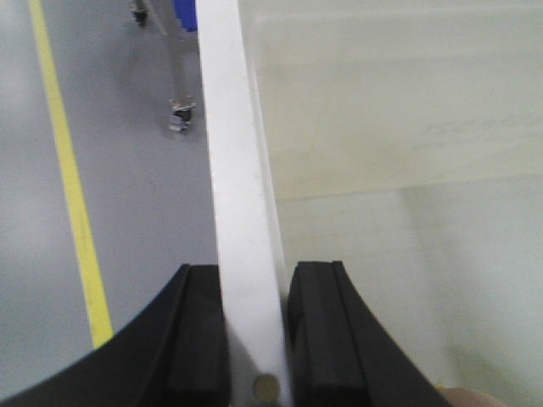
Where in the image can you see a caster? If it isn't there, say "none".
(178, 118)
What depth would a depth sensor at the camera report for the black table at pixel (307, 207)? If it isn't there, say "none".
none
I'd like the distance from the camera to point (151, 72).
about 169 cm
Which one's further back, point (179, 182) or point (250, 235)?
point (179, 182)
